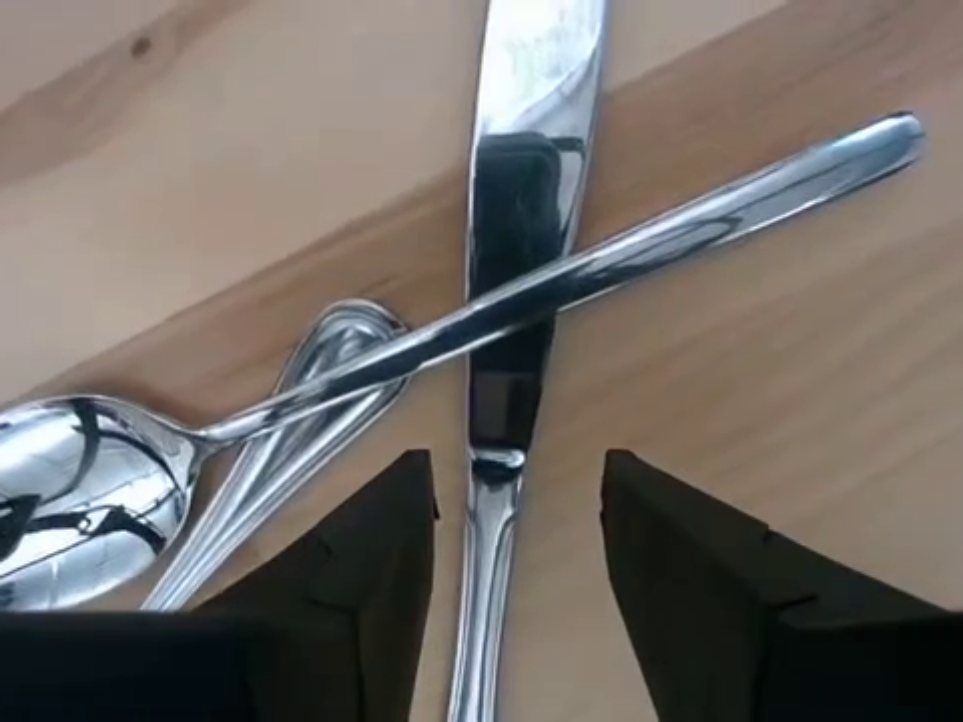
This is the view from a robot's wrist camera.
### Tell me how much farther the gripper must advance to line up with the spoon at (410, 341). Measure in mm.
21 millimetres

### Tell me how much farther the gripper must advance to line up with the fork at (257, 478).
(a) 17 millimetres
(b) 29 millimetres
(a) 17 millimetres

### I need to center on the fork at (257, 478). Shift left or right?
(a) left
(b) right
(a) left

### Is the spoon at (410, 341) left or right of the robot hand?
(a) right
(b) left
(b) left

